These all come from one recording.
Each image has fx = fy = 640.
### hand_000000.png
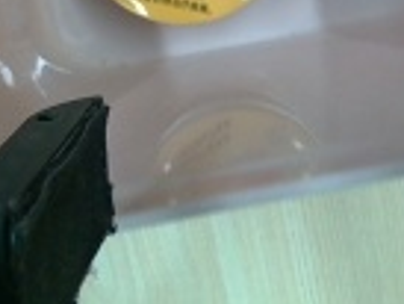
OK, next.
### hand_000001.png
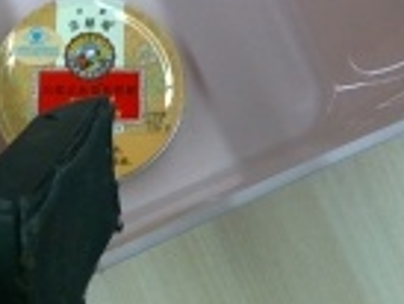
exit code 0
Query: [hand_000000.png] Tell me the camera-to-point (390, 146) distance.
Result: 4.6 inches
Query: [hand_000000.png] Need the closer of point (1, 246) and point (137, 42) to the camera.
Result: Point (1, 246)
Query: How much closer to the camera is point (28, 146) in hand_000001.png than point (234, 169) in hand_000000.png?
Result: 1.4 inches
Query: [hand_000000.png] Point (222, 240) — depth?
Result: 10.2 inches
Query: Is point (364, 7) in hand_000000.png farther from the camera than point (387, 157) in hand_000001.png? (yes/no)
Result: No
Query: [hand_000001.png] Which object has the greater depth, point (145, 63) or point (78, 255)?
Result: Point (145, 63)
